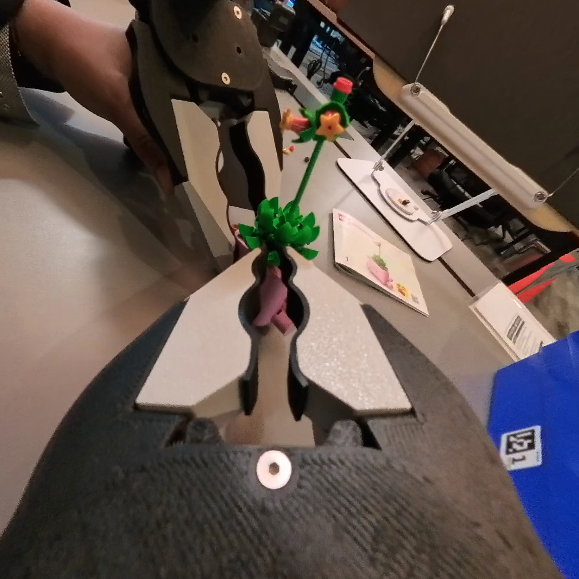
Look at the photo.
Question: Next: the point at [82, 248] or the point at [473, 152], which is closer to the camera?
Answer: The point at [82, 248]

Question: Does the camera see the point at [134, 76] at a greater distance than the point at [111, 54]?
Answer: No

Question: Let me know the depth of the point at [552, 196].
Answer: 13.6 in

